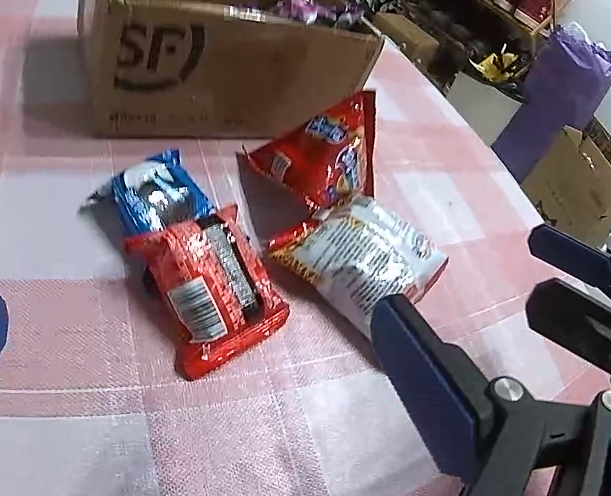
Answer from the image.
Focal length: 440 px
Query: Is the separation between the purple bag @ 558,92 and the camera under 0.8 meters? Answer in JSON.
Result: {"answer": false}
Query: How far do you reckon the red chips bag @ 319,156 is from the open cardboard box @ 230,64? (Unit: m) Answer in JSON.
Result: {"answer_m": 0.09}
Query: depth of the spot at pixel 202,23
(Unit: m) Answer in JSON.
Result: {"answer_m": 0.23}
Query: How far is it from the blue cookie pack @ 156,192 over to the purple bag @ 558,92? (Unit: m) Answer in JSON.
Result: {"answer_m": 1.51}
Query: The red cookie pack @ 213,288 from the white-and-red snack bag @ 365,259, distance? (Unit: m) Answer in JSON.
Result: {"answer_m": 0.09}
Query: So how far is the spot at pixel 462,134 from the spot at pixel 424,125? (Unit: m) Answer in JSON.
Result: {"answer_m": 0.06}
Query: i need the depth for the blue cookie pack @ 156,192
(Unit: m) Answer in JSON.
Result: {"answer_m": 0.23}
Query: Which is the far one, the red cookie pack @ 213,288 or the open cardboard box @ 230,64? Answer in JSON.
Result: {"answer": "open cardboard box"}
